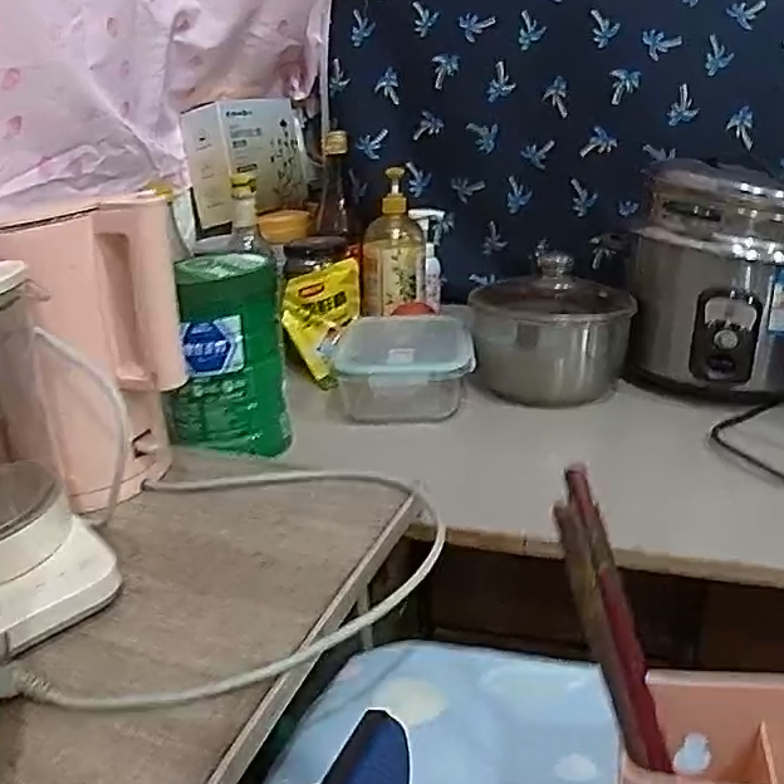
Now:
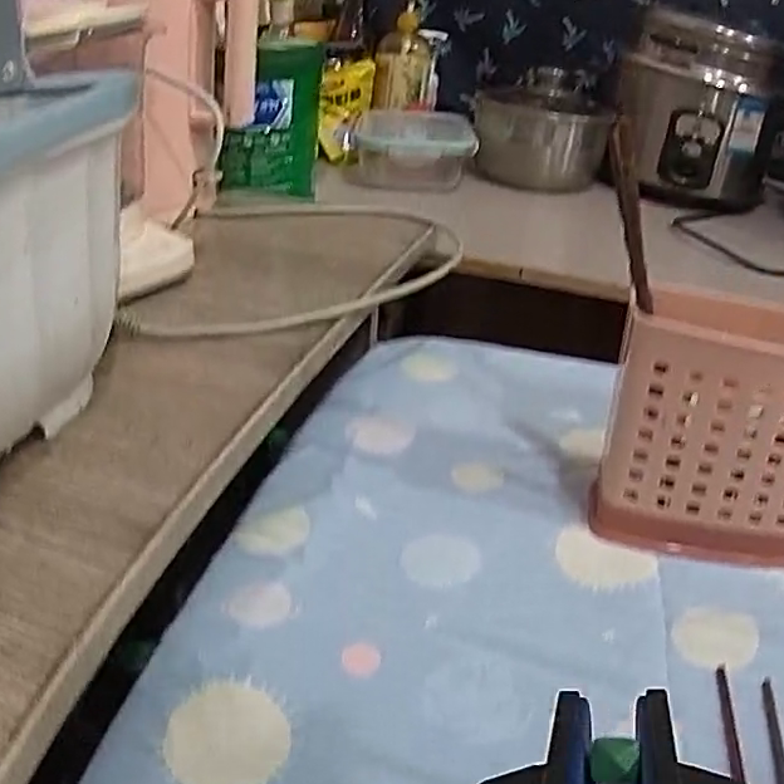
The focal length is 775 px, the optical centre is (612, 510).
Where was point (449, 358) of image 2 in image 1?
[435, 684]
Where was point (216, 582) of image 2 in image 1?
out of view
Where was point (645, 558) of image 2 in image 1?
out of view
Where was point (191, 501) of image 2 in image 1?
out of view
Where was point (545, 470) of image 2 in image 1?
out of view
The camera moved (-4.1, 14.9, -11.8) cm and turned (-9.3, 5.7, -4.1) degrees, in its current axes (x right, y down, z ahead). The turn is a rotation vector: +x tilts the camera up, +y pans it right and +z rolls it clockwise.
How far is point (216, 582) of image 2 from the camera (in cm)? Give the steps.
In image 1: out of view, so can't triangulate
Estimated depth ≈ 38.3 cm
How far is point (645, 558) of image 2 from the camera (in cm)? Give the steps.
In image 1: out of view, so can't triangulate
Estimated depth ≈ 46.6 cm
